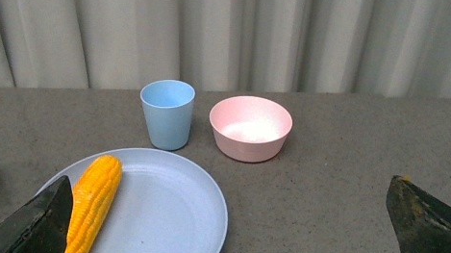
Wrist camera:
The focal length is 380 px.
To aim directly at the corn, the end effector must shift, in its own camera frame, down.
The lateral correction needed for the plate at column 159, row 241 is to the left.
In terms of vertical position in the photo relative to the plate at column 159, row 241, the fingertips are further up.
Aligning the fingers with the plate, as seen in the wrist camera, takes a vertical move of 27.3 cm down.
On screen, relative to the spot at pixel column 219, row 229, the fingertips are higher.
